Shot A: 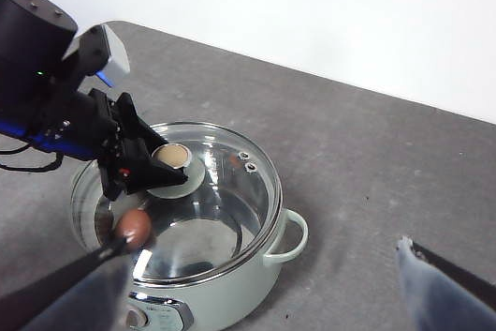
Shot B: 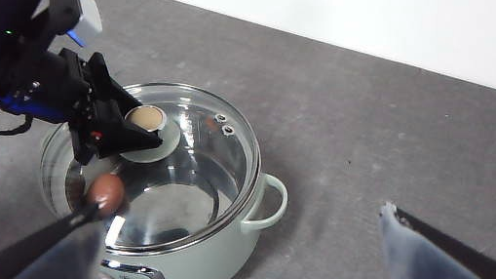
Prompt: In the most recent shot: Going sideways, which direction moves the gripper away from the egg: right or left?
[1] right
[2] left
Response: 1

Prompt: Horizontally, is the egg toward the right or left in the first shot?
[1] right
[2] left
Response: 2

